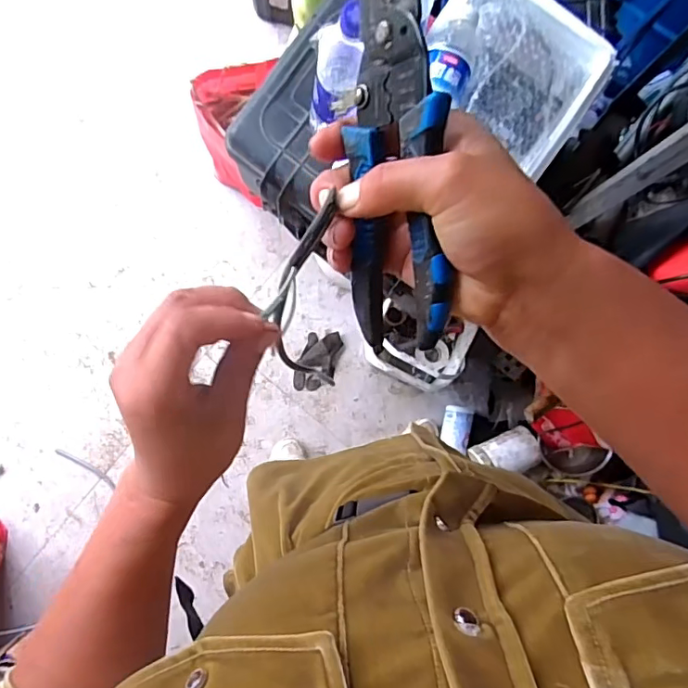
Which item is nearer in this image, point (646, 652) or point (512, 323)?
point (646, 652)

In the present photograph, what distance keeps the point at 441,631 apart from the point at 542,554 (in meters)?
0.062

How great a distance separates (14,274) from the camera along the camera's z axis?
131.9 cm

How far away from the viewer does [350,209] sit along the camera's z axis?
9.56 inches

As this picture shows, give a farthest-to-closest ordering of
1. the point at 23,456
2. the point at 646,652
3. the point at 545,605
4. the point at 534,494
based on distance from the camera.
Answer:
the point at 23,456 > the point at 534,494 > the point at 545,605 > the point at 646,652

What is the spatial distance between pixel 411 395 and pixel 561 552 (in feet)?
3.713

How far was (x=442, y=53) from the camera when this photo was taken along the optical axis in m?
0.682

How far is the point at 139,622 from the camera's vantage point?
281 millimetres

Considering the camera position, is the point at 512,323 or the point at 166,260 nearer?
the point at 512,323

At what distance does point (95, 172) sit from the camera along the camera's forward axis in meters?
1.403

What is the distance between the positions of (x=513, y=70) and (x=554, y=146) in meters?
0.105

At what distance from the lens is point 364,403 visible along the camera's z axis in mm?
1352

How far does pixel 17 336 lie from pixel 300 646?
1.387 meters

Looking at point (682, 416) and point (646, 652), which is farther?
point (682, 416)

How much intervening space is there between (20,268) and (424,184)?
4.634ft

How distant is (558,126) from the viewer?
0.750 metres

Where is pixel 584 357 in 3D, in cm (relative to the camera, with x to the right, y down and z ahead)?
(10.7, 0.9, 24.8)

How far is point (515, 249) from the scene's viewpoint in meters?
0.220

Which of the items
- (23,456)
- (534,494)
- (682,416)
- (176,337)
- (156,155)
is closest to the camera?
(176,337)

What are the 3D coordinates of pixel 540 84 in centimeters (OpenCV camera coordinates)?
(23.5, -30.8, 73.0)

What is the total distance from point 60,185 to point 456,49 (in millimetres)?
1117

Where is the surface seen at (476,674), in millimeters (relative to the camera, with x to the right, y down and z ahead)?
(45, 115, 169)

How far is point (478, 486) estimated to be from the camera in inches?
11.74
